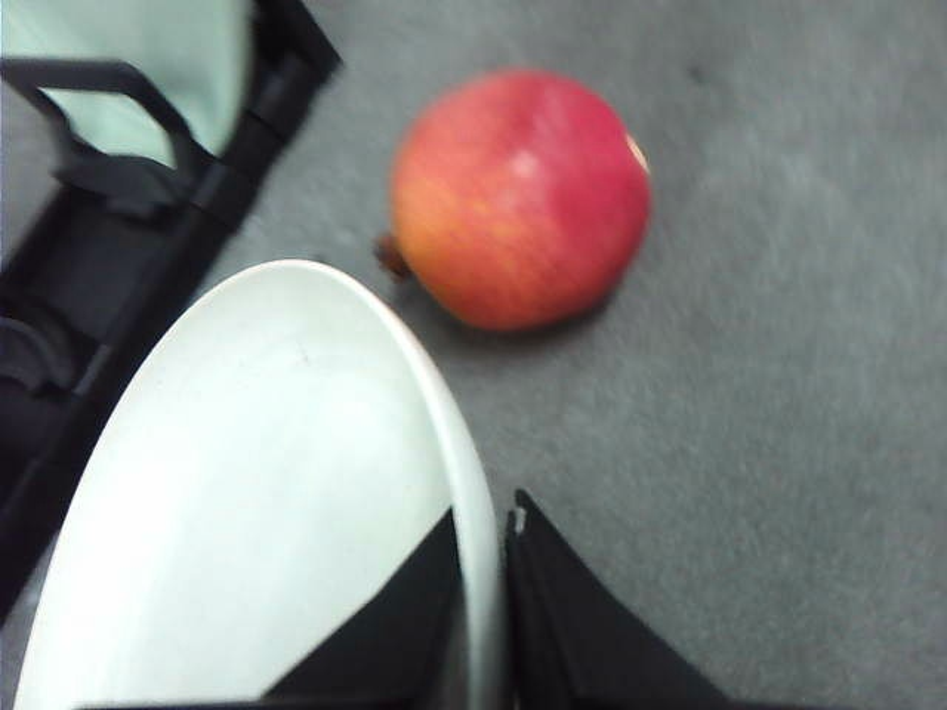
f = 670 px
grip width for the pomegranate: 7.7 cm.
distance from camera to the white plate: 19.9 cm.
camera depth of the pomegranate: 17.7 cm.
